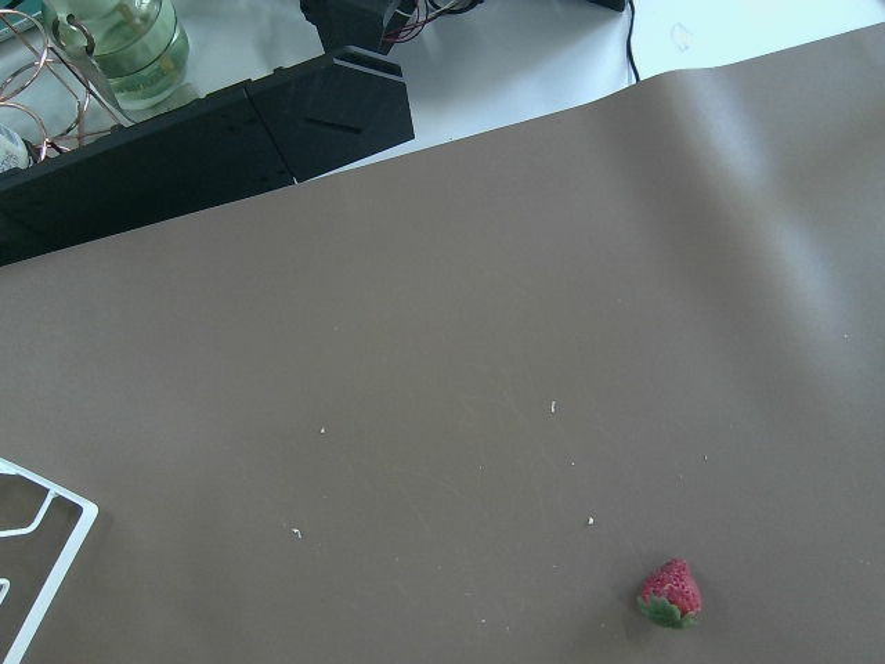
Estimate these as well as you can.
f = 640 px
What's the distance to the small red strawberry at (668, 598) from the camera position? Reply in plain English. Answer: The estimated depth of the small red strawberry at (668, 598) from the camera is 0.344 metres.
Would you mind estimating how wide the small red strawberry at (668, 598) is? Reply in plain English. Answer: The physical width of the small red strawberry at (668, 598) comes out to 0.033 metres.
